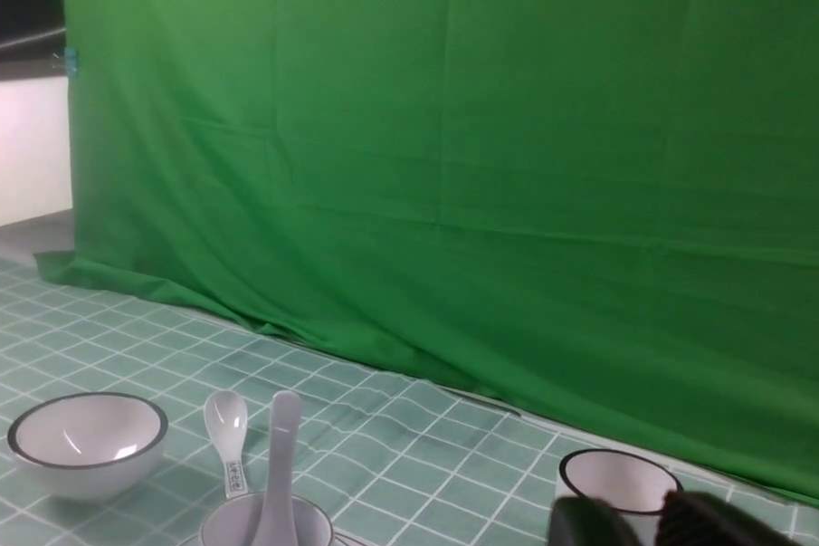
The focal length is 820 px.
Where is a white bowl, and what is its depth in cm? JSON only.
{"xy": [85, 440], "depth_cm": 63.3}
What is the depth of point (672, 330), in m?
0.70
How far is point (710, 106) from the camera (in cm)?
63.9
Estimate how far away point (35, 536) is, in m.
0.57
